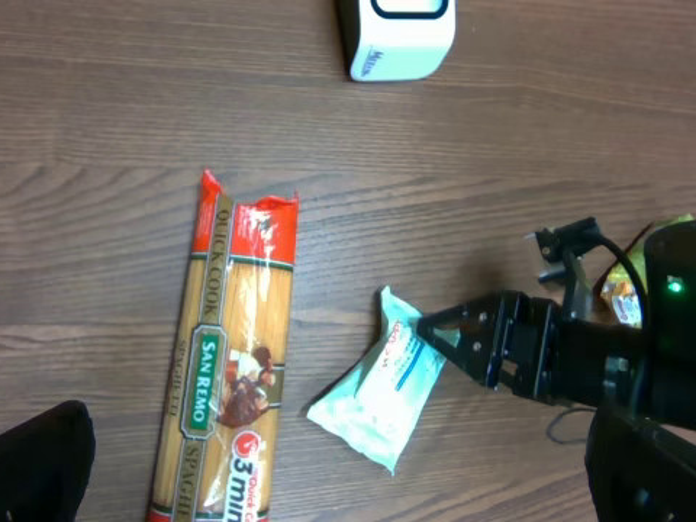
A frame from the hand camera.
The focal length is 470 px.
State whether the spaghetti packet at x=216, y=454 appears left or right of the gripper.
For the spaghetti packet at x=216, y=454, it's left.
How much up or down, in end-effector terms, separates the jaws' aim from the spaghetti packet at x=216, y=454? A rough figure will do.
Around 19 cm down, I think.
